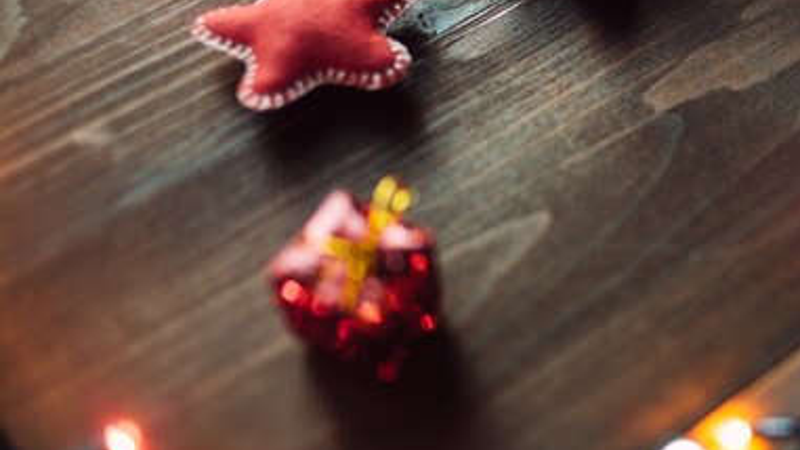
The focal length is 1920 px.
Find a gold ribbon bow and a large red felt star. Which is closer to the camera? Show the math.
Gold ribbon bow: pixel (368, 244), depth ≈ 44.6 cm
Large red felt star: pixel (311, 34), depth ≈ 50.4 cm
Comparison: 44.6 < 50.4
Closer: gold ribbon bow
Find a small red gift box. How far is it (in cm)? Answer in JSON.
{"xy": [360, 280], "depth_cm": 44.4}
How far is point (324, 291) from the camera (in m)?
0.443
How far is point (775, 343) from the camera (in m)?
0.470
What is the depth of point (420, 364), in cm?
46.6
